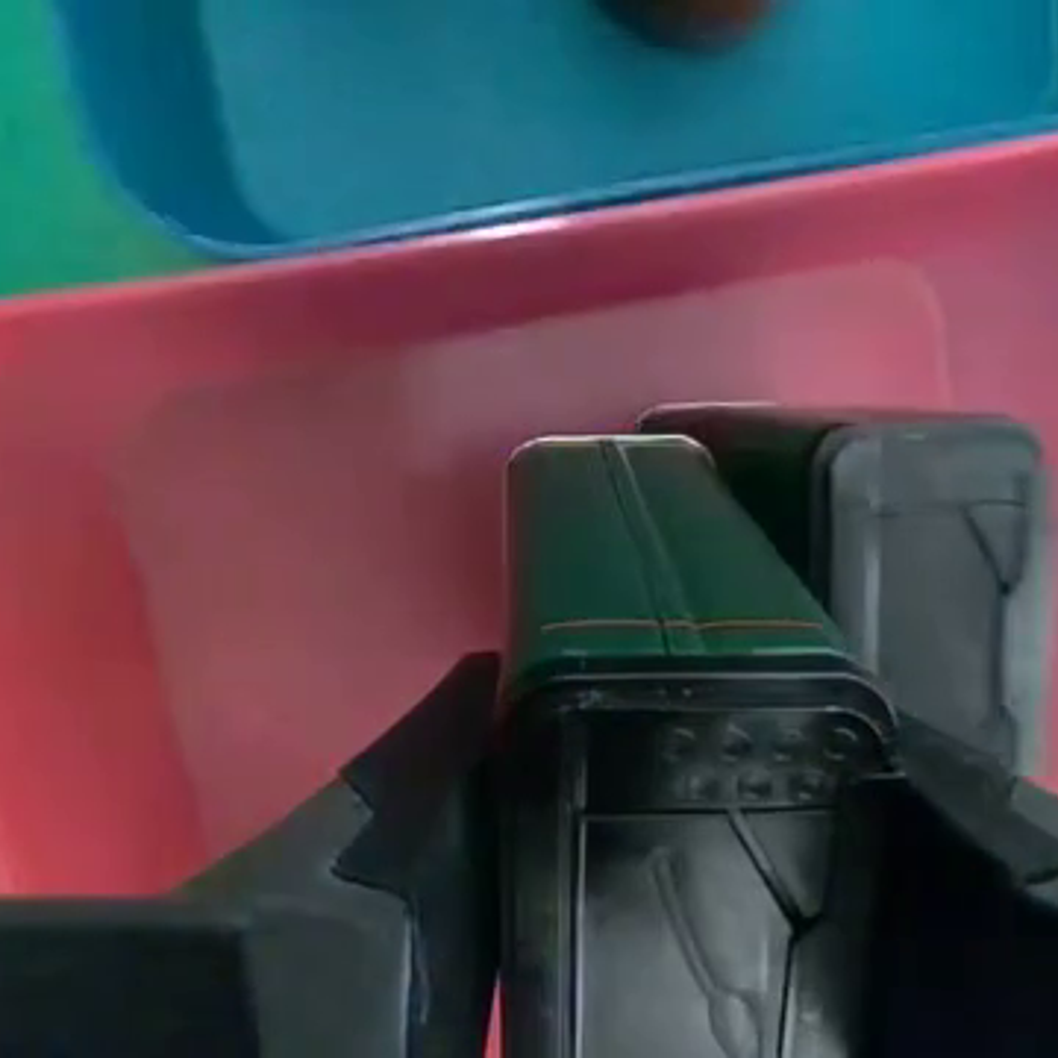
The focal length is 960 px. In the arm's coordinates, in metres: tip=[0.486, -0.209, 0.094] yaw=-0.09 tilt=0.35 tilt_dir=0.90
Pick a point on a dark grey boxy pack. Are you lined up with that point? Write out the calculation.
Dark grey boxy pack: at (674, 589)
Spot straight below the gripper: (639, 697)
Gap right in the picture ≈ -0.002 m
Gap up in the picture ≈ 0.016 m
Picture right, in the arm's axes = (cos(yaw), sin(yaw)) = (cos(-0.09), sin(-0.09)) = (0.996, -0.090)
Picture up, in the arm's axes = (-sin(yaw), cos(yaw)) = (0.090, 0.996)
Move = gap right * picture right + gap up * picture up = -0.002 * (0.996, -0.090) + 0.016 * (0.090, 0.996) = (-0.001, 0.016) m
Target = tip + move = (0.486, -0.209) + (-0.001, 0.016) = (0.485, -0.193) m
Length of the move = sqrt((-0.001)^2 + 0.016^2) = 0.016 m
Lined up (within 0.02 m)? 0.016 < 0.02, so yes
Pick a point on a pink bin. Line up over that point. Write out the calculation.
Pink bin: at (189, 468)
Spot straight below the gripper: (639, 697)
Gap right in the picture ≈ -0.062 m
Gap up in the picture ≈ 0.027 m
Picture right, in the arm's axes = (cos(yaw), sin(yaw)) = (cos(-0.09), sin(-0.09)) = (0.996, -0.090)
Picture up, in the arm's axes = (-sin(yaw), cos(yaw)) = (0.090, 0.996)
Move = gap right * picture right + gap up * picture up = -0.062 * (0.996, -0.090) + 0.027 * (0.090, 0.996) = (-0.059, 0.032) m
Target = tip + move = (0.486, -0.209) + (-0.059, 0.032) = (0.427, -0.177) m
Length of the move = sqrt((-0.059)^2 + 0.032^2) = 0.067 m
Already lined up (within 0.02 m)? 0.067 >= 0.02, so no
